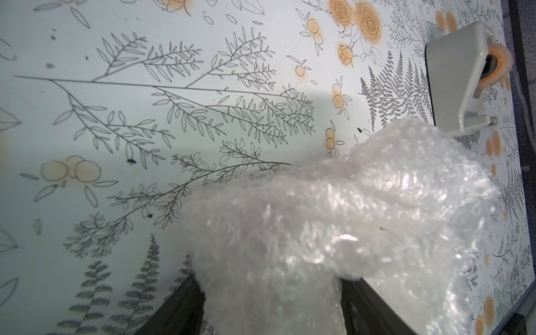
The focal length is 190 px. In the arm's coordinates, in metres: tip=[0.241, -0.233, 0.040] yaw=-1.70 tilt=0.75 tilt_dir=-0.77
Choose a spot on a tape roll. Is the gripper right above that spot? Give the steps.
Tape roll: pixel (492, 69)
Spot straight below the gripper: (252, 258)
Offset right in the picture ≈ 0.261 m
Offset up in the picture ≈ 0.161 m
Picture right, in the arm's axes = (cos(yaw), sin(yaw)) = (cos(-1.70), sin(-1.70)) = (-0.129, -0.992)
Picture up, in the arm's axes = (-sin(yaw), cos(yaw)) = (0.992, -0.129)
Move = offset right * picture right + offset up * picture up = 0.261 * (-0.129, -0.992) + 0.161 * (0.992, -0.129) = (0.126, -0.280) m
Goal = tip + move = (0.241, -0.233) + (0.126, -0.280) = (0.367, -0.513) m
Length of the move = sqrt(0.126^2 + (-0.280)^2) = 0.307 m
Lined up (within 0.02 m)? 0.307 >= 0.02, so no
